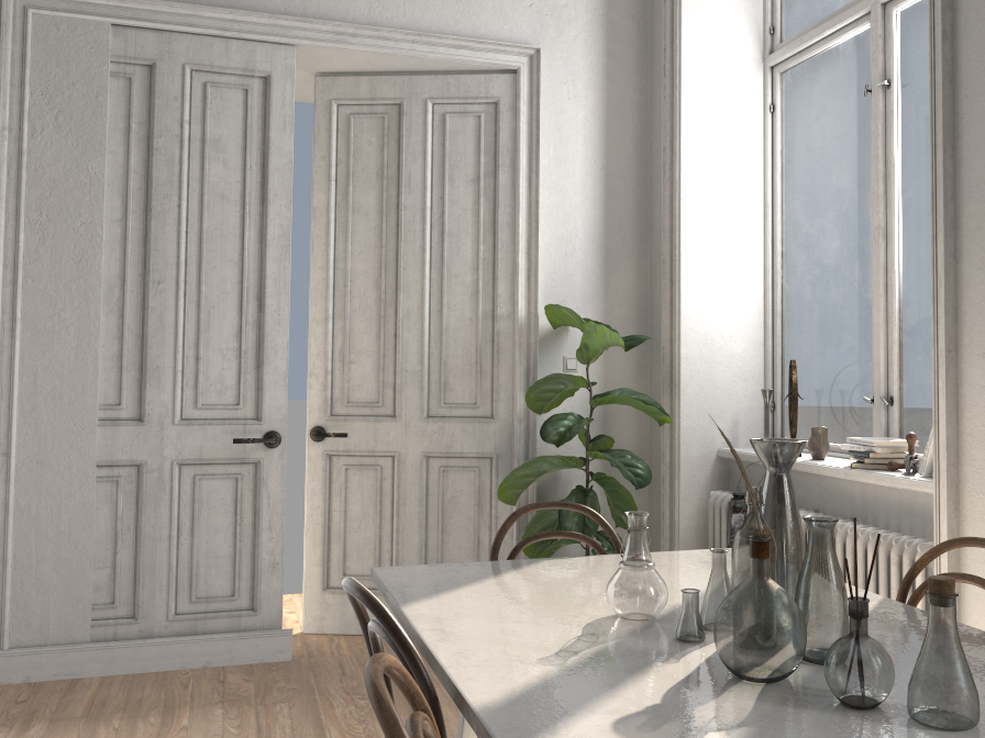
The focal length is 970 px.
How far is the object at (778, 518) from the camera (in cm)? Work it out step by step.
Edges: (791, 438), (793, 599)
Actual size ≈ 32.8 cm
Size in pixels = sqrt((793 - 791)^2 + (599 - 438)^2) = 161 px
Depth = focal length * actual size / size in pixels = 970 * 32.8 / 161 = 197.6 cm
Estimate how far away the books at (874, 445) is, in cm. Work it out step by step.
Edges: (832, 445), (906, 445)
Actual size ≈ 28.7 cm
Size in pixels = 906 - 832 = 74 px
Depth = focal length * actual size / size in pixels = 970 * 28.7 / 74 = 376.2 cm
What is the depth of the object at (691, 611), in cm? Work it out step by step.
Edges: (690, 587), (690, 642)
Actual size ≈ 10.7 cm
Size in pixels = 642 - 587 = 55 px
Depth = focal length * actual size / size in pixels = 970 * 10.7 / 55 = 188.7 cm
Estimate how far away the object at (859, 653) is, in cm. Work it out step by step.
Edges: (854, 553), (876, 706)
Actual size ≈ 24.5 cm
Size in pixels = sqrt((876 - 854)^2 + (706 - 553)^2) = 155 px
Depth = focal length * actual size / size in pixels = 970 * 24.5 / 155 = 153.3 cm
